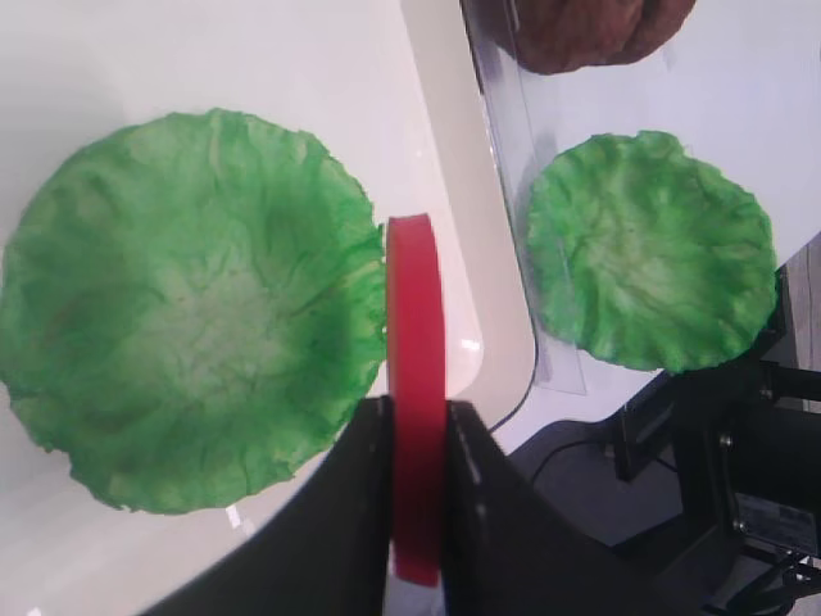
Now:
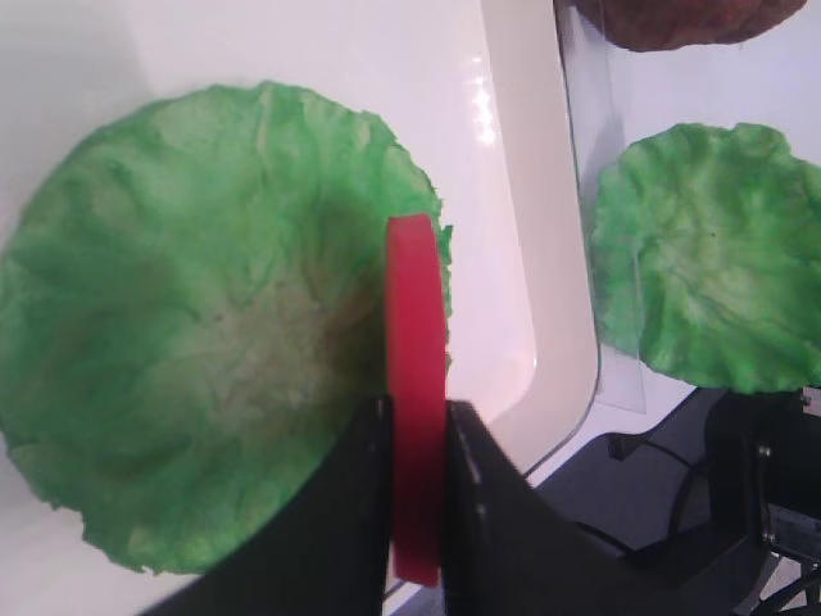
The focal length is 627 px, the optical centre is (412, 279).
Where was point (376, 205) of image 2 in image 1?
[315, 208]
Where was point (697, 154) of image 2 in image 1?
[611, 161]
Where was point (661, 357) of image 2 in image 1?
[601, 345]
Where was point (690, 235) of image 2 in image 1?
[613, 232]
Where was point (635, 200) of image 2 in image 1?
[565, 205]
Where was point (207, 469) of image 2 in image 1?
[175, 425]
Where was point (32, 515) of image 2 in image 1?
[32, 467]
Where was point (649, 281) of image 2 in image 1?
[584, 277]
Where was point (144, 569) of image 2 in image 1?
[122, 507]
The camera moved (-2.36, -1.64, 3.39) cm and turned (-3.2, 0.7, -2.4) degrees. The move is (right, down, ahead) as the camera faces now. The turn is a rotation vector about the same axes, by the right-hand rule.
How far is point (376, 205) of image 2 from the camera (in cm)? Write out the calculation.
In image 1: (315, 208)
Lens distortion: small
Corrected for the turn = (315, 208) rotated by (3.2, -0.7, 2.4) degrees = (310, 168)
Shift in x = 310 − 376 = -66 px
Pixels from centre = 310 − 412 = -102 px
Depth = (focal length × move right − pixels from centre × move ahead) ÷ shift = (627 × (-2.36) − (-102) × 3.39) ÷ (-66) = (-1479.72 − (-345.78)) ÷ (-66) = -1133.94 ÷ (-66) = 17.2 cm
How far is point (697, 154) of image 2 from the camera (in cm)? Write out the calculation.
In image 1: (611, 161)
Lens distortion: small
Corrected for the turn = (611, 161) rotated by (3.2, -0.7, 2.4) degrees = (610, 133)
Shift in x = 610 − 697 = -87 px
Pixels from centre = 610 − 412 = 198 px
Depth = (focal length × move right − pixels from centre × move ahead) ÷ shift = (627 × (-2.36) − 198 × 3.39) ÷ (-87) = (-1479.72 − 671.22) ÷ (-87) = -2150.94 ÷ (-87) = 24.7 cm
